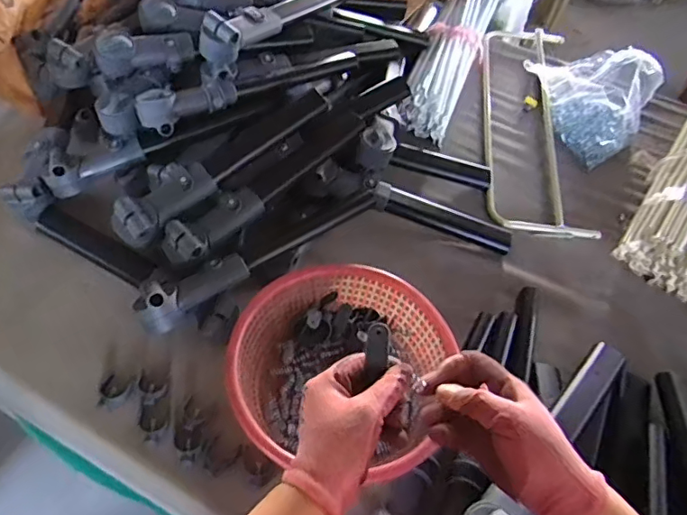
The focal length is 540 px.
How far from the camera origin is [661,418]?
0.76 meters

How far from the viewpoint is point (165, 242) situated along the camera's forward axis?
31.45 inches

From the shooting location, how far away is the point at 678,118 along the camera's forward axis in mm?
1253

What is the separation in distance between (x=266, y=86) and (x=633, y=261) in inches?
28.55

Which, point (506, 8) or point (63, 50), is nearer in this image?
point (63, 50)

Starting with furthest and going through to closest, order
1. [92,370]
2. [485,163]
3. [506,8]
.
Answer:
[506,8], [485,163], [92,370]

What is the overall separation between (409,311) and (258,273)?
24.5 centimetres

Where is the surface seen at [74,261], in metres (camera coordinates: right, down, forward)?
(-0.424, 0.006, 0.839)

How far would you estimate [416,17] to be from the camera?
4.460ft

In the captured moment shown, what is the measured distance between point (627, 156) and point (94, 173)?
1.07 metres

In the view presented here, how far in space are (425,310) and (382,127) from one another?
1.175 ft

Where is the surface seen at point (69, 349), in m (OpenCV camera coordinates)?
(-0.392, 0.132, 0.766)

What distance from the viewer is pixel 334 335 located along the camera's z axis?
2.629 ft

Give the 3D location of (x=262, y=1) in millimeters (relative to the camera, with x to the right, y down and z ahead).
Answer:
(-159, -504, 1047)

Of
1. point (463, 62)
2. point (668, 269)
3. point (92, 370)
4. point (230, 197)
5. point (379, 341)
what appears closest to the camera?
point (379, 341)

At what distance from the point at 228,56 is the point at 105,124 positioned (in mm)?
238

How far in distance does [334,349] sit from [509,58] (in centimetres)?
91.0

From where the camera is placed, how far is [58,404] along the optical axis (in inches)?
28.85

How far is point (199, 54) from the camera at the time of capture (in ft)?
3.09

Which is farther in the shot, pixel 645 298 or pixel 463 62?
pixel 463 62

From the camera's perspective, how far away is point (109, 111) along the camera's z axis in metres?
0.87

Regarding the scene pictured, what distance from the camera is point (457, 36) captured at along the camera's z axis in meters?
1.26

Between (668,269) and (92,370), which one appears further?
(668,269)
